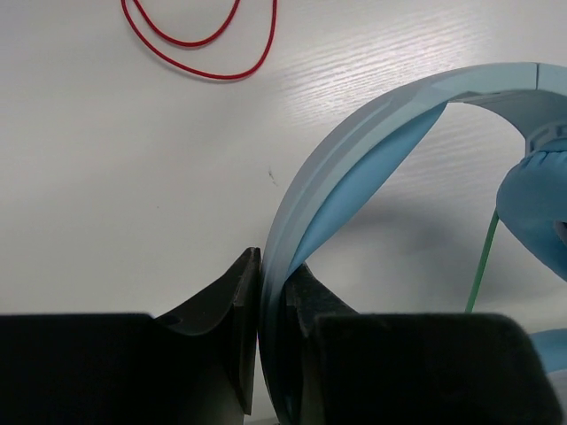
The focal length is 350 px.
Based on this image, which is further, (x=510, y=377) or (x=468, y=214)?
(x=468, y=214)

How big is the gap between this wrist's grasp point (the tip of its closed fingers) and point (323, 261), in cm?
12.4

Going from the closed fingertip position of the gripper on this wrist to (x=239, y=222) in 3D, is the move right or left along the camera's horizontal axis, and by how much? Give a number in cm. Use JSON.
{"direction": "left", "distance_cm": 3.0}

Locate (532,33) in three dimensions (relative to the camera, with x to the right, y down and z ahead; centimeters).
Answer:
(18.0, -13.5, 25.1)

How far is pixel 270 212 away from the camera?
26.7 centimetres

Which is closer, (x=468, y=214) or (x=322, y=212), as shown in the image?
(x=322, y=212)

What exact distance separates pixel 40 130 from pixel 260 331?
0.269m

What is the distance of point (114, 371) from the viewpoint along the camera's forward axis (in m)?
0.032

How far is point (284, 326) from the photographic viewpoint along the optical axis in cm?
10.6

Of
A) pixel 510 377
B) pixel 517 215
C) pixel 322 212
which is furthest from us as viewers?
pixel 517 215

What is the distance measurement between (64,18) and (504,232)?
1.240 ft

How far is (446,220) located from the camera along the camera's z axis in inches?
10.27

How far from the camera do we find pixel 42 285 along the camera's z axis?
0.918 ft

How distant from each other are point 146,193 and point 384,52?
0.693 feet

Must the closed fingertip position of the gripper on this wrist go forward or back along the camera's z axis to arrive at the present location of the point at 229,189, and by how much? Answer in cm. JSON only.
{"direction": "forward", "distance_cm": 11.9}

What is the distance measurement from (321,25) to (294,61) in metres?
0.033

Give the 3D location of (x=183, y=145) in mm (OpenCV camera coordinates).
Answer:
(-79, -56, 268)

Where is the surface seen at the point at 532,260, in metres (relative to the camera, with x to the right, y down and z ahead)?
(0.186, 0.033, 0.259)

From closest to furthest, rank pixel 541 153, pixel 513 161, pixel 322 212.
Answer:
pixel 322 212 → pixel 541 153 → pixel 513 161

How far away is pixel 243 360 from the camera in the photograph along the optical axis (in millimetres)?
90

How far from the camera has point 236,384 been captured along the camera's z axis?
3.12 inches

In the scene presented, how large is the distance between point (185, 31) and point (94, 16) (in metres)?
0.073

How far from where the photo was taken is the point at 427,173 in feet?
0.853

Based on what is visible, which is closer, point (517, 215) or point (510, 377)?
point (510, 377)

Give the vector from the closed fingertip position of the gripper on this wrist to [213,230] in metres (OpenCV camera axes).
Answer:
(-0.050, -0.006, 0.121)

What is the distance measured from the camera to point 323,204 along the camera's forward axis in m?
0.102

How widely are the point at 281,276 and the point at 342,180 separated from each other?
0.034 m
